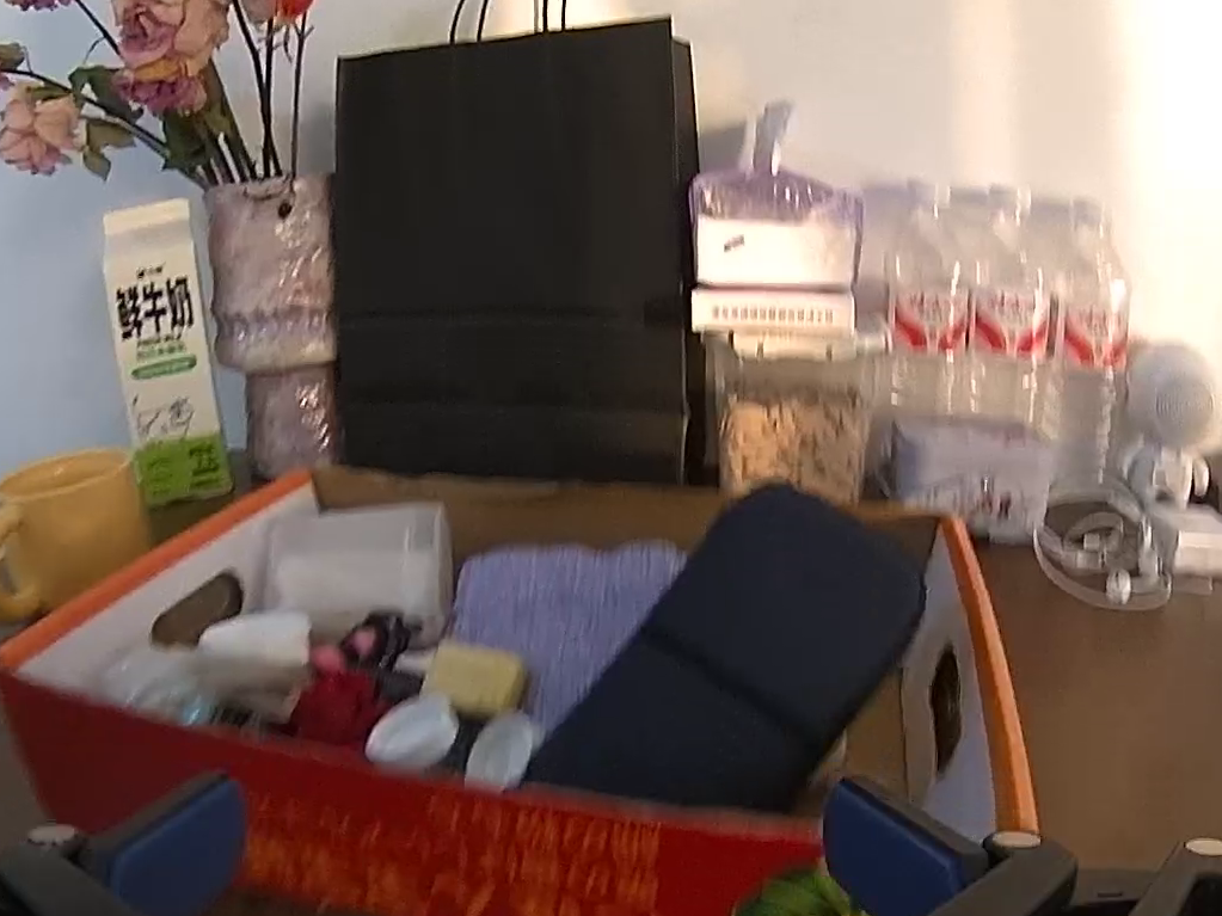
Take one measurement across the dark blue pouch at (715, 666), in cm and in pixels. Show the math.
Actual span ≈ 6.9 cm
Endpoints: (648, 614), (828, 755)
Span in pixels = sqrt((828 - 648)^2 + (755 - 614)^2) = 229 px
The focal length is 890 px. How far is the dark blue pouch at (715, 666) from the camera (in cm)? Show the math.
Depth = focal length * actual span / span in pixels = 890 * 6.9 / 229 = 26.8 cm
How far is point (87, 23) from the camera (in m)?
0.694
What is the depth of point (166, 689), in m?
0.296
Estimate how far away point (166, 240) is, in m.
0.597
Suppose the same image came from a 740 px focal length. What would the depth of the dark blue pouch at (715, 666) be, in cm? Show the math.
Depth = focal length * actual span / span in pixels = 740 * 6.9 / 229 = 22.3 cm
